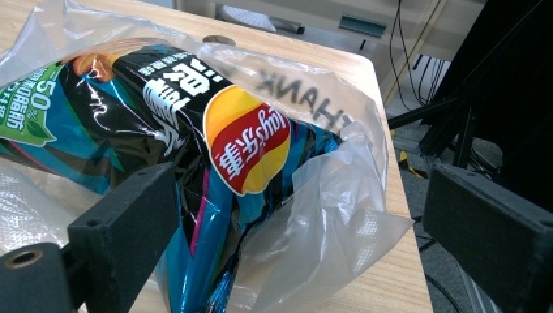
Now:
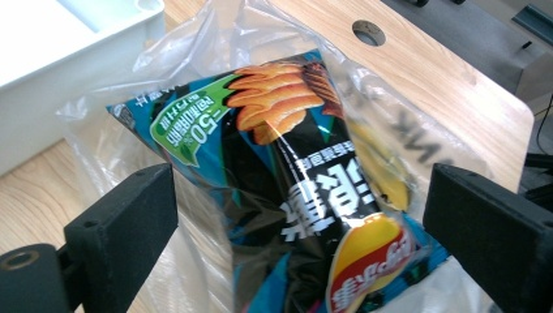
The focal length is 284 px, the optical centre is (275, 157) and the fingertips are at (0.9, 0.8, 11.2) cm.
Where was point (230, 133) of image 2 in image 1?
[73, 85]
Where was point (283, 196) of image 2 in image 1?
[145, 114]
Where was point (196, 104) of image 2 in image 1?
[29, 78]
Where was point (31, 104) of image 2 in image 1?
out of view
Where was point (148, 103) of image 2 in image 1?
out of view
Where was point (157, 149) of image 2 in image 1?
[4, 148]
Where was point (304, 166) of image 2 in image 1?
[148, 71]
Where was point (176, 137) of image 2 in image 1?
[18, 118]
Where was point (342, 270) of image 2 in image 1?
[217, 134]
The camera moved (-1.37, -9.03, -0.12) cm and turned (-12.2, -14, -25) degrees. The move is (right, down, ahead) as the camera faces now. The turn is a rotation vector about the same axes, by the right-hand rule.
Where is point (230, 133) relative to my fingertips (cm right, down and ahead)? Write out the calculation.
Match in image 1: (73, 85)
Lens distortion: small
With the camera's turn undone = (73, 85) rotated by (12.2, 14, 25) degrees = (206, -35)
Disparity in y = -35 - 133 = -168 px
Pixels from centre = -35 - 157 = -192 px
Depth = (focal length × move down - pixels from centre × move ahead) / disparity = (284 × (-9.03) - (-192) × (-0.12)) / (-168) = (-2564.52 - 23.04) / (-168) = -2587.56 / (-168) = 15.4 cm
Right of the camera = (x - centre x) × depth / focal length = (230 - 275) × 15.4 / 284 = -2.4 cm
Down from the camera = (y - centre y) × depth / focal length = (133 - 157) × 15.4 / 284 = -1.3 cm
From the fingertips = (right, down, depth) - fingertips = (-2.4, -1.3, 15.4) - (0.9, 0.8, 11.2) = (-3.3, -2.1, 4.2) cm
If I closed now, would that point be between the fingertips? no
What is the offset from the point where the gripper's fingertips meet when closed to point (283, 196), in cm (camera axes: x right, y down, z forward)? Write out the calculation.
Match in image 1: (145, 114)
Lens distortion: small
With the camera's turn undone = (145, 114) rotated by (12.2, 14, 25) degrees = (256, 18)
Disparity in y = 18 - 196 = -178 px
Pixels from centre = 18 - 157 = -139 px
Depth = (focal length × move down - pixels from centre × move ahead) / disparity = (284 × (-9.03) - (-139) × (-0.12)) / (-178) = (-2564.52 - 16.68) / (-178) = -2581.2 / (-178) = 14.5 cm
Right of the camera = (x - centre x) × depth / focal length = (283 - 275) × 14.5 / 284 = 0.4 cm
Down from the camera = (y - centre y) × depth / focal length = (196 - 157) × 14.5 / 284 = 2.0 cm
From the fingertips = (right, down, depth) - fingertips = (0.4, 2.0, 14.5) - (0.9, 0.8, 11.2) = (-0.5, 1.2, 3.3) cm
If I closed now, would that point be between the fingertips? no
